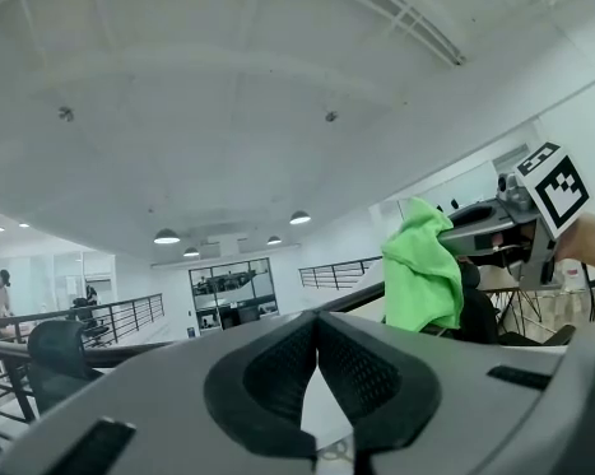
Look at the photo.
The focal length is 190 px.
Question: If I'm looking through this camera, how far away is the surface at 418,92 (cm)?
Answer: Around 240.5 centimeters.

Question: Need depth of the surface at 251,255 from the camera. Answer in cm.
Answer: 655.8 centimeters.

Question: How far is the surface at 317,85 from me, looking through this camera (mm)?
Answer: 2261 millimeters or so.

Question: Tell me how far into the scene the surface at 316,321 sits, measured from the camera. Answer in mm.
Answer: 104 millimeters, roughly.

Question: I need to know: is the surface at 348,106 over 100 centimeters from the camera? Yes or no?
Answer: Yes

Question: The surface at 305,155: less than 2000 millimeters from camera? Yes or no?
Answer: No

